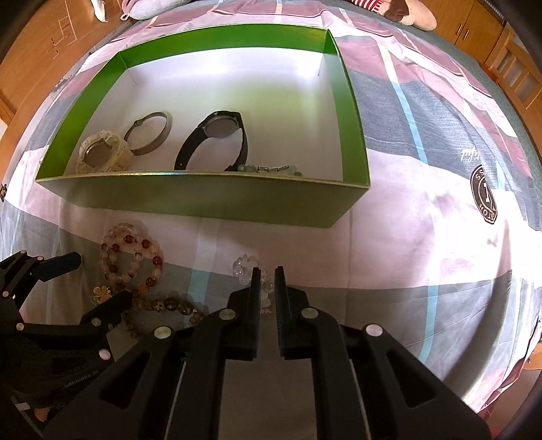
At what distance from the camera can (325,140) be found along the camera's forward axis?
0.585 feet

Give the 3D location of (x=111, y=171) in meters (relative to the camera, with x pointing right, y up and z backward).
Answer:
(-0.148, 0.047, -0.154)

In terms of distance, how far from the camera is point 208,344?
6.0 centimetres

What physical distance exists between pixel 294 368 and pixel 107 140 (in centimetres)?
26.6

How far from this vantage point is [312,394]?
0.119 meters

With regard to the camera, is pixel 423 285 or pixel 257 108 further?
pixel 257 108

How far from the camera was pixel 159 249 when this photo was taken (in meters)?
0.153

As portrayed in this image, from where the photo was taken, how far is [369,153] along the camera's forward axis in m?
0.178

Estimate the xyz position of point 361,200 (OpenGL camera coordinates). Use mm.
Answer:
(79, 17, -164)

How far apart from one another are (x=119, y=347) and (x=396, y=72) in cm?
49.0

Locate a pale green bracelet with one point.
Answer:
[271, 169]

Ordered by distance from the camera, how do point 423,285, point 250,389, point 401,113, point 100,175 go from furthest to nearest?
point 401,113
point 423,285
point 250,389
point 100,175

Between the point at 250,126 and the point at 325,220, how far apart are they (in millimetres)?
116

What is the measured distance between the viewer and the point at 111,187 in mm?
109

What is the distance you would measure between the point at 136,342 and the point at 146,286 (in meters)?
0.054

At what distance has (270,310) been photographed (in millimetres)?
141

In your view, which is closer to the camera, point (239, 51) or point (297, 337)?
point (297, 337)

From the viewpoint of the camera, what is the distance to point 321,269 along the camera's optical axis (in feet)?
0.488
